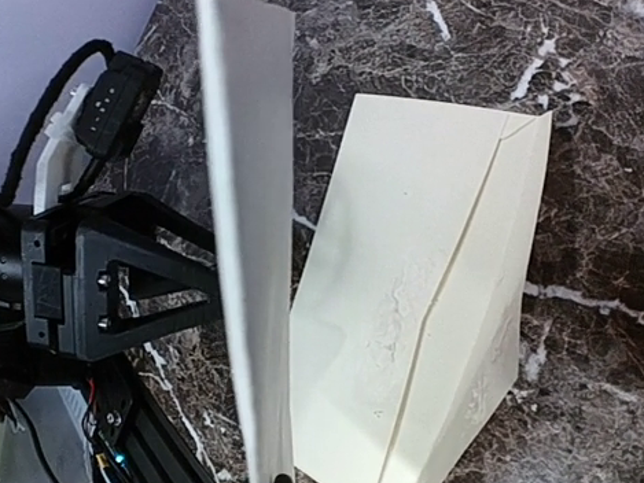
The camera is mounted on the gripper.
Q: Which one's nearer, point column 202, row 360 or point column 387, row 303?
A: That would be point column 387, row 303.
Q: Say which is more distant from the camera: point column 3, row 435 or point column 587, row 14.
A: Farther: point column 3, row 435
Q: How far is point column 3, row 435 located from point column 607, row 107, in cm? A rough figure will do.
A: Around 83 cm, point to point.
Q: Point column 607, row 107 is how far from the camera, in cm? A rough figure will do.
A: Point column 607, row 107 sits about 18 cm away.
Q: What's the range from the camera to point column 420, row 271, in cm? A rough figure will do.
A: The camera is 23 cm from point column 420, row 271.
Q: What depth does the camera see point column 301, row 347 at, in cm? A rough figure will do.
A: Around 27 cm.
